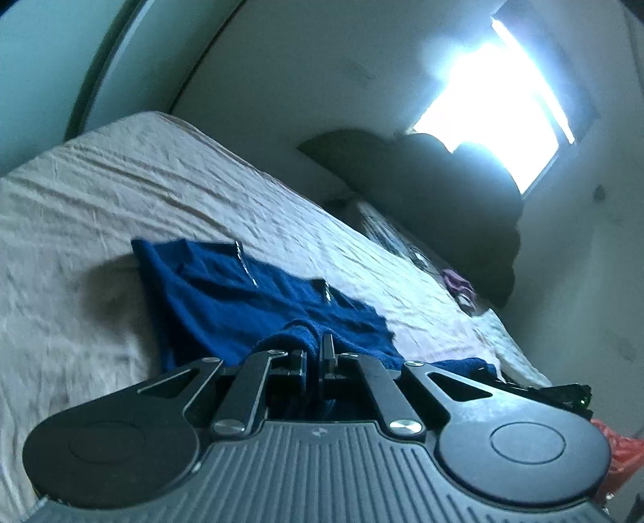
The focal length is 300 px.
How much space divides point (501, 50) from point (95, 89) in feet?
7.00

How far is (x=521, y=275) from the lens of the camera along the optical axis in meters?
2.17

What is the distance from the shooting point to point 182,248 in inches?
13.72

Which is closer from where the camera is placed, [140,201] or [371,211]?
[140,201]

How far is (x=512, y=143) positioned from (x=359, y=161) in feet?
3.78

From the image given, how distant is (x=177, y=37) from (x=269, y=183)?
0.84 metres

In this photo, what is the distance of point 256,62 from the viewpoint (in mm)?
1262

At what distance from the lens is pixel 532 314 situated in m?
2.07

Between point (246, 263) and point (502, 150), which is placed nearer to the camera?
point (246, 263)

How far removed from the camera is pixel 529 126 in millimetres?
1540

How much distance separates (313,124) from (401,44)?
0.70 meters

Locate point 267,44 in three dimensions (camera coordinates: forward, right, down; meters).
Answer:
(1.211, -0.266, -1.172)

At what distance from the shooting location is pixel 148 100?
3.351 ft

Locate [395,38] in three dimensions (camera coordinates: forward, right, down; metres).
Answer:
(1.231, 0.427, -1.273)

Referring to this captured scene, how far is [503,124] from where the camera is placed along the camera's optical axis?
5.053 ft

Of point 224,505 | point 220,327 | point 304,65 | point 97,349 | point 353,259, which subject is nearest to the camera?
point 224,505

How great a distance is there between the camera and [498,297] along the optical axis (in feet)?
7.44

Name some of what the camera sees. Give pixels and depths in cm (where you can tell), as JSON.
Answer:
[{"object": "pale wrinkled bed sheet", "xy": [121, 201], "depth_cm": 33.5}, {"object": "bright window", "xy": [495, 105]}, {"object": "dark blue knit garment", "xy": [242, 302], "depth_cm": 35.9}]
